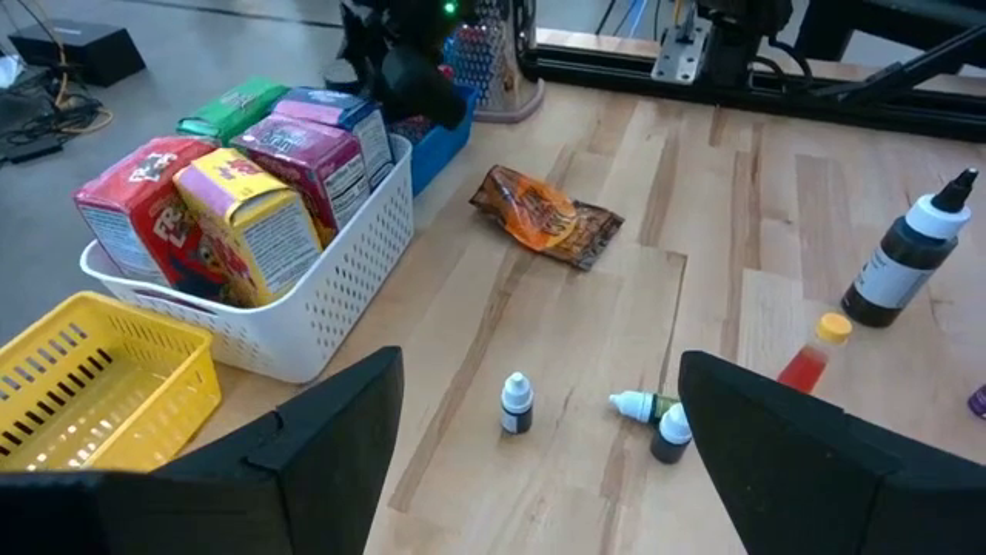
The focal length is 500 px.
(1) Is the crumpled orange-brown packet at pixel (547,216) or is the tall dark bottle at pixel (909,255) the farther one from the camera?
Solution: crumpled orange-brown packet
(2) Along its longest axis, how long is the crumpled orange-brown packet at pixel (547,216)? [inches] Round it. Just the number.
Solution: 5
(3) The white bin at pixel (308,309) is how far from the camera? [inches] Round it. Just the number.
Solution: 12
